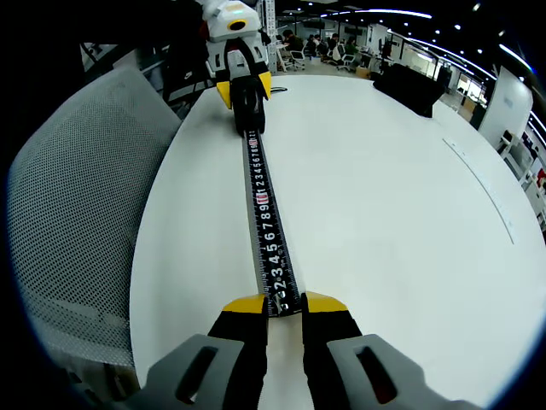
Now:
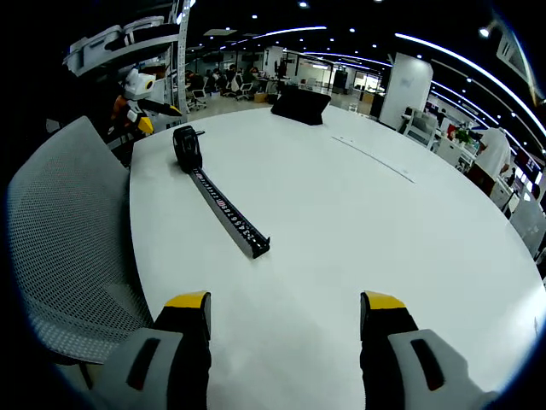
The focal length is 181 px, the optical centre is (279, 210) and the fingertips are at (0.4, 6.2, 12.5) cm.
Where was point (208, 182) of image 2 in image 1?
[260, 156]
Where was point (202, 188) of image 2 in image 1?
[249, 163]
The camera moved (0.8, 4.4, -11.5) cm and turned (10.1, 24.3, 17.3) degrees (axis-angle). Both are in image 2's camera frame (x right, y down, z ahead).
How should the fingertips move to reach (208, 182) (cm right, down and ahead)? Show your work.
Same point in image 1: (260, 156)
Lens distortion: too large to triangulate
Depth ≈ 30.0 cm
Right of the camera ≈ -12.5 cm
Down from the camera ≈ -4.9 cm
From the fingertips = (right, down, depth) - fingertips = (-12.5, -4.9, 30.0) - (0.4, 6.2, 12.5) = (-12.9, -11.1, 17.5) cm
Between the fingers? no
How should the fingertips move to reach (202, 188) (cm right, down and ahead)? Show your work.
Same point in image 1: (249, 163)
Lens distortion: too large to triangulate
Depth ≈ 29.1 cm
Right of the camera ≈ -13.2 cm
Down from the camera ≈ -3.8 cm
From the fingertips = (right, down, depth) - fingertips = (-13.2, -3.8, 29.1) - (0.4, 6.2, 12.5) = (-13.6, -10.0, 16.6) cm
Between the fingers? no
